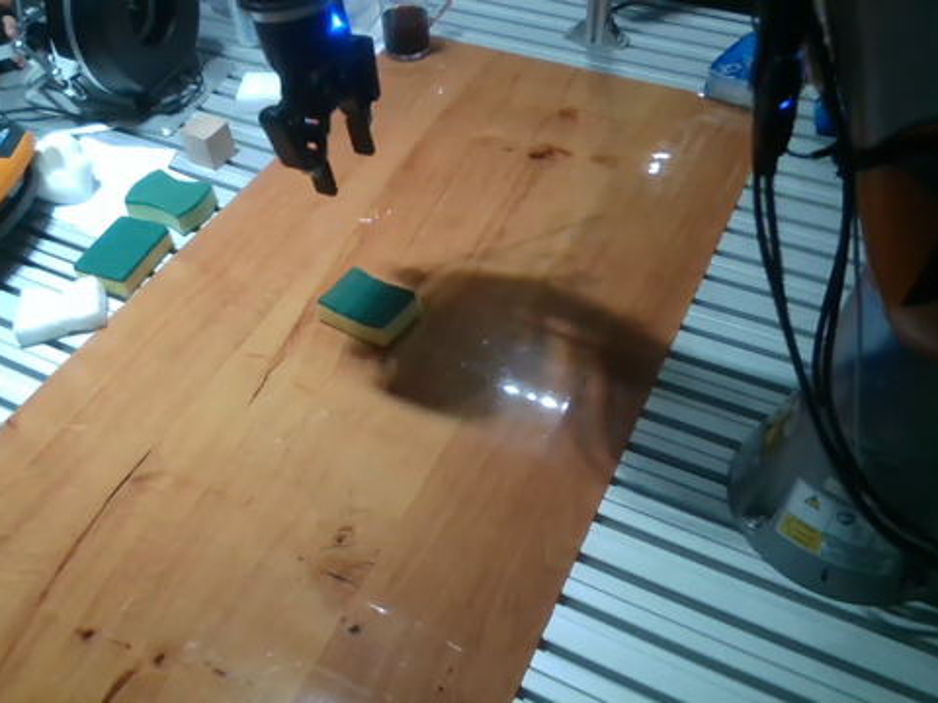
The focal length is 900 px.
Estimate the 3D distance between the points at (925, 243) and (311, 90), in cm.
48.8
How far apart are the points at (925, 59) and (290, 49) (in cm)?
46.2
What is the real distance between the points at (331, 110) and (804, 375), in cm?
45.3
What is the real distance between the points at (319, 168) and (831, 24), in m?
0.45
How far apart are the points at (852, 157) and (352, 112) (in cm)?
47.0
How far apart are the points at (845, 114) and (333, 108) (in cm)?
43.6
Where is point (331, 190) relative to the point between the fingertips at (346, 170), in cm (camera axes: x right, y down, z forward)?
-1.0, 2.4, -3.0
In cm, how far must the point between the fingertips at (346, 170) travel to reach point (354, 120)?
4.7
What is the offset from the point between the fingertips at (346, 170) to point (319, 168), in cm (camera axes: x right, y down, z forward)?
-1.8, 0.8, -4.6
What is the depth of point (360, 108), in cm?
81.7
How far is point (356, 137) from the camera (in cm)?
85.3
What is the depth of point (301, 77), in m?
0.74
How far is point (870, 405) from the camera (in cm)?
66.0
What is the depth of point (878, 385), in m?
0.66
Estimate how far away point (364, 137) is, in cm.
84.8
